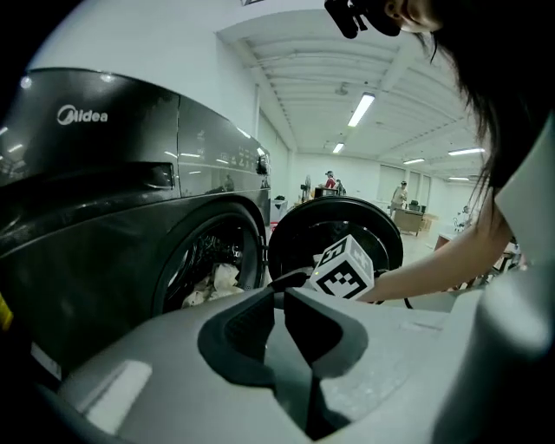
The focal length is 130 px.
Can you tell how far the spot at pixel (380, 157) is from the camera, in meters? 4.23
What is the distance between the camera and the spot at pixel (316, 159), in meters? 4.96
What depth would a depth sensor at the camera report for the spot at pixel (373, 159), in meters? 4.42
depth of the spot at pixel (174, 140)
Answer in meters. 0.11
